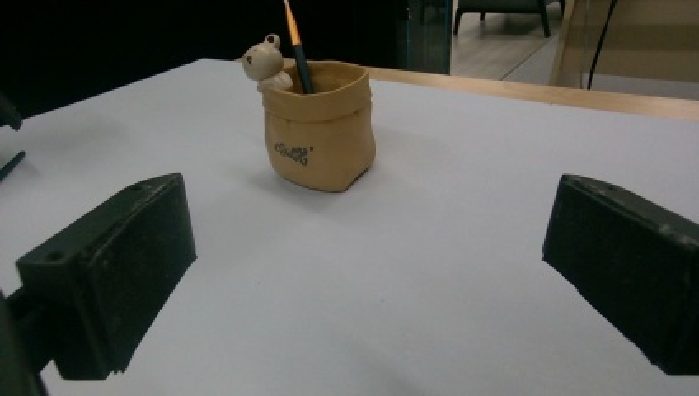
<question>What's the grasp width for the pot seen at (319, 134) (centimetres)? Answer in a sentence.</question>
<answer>The width of the pot seen at (319, 134) is 7.5 centimetres.</answer>
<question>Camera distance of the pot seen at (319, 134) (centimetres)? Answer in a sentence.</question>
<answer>In this image, the depth of the pot seen at (319, 134) is roughly 23.8 centimetres.</answer>
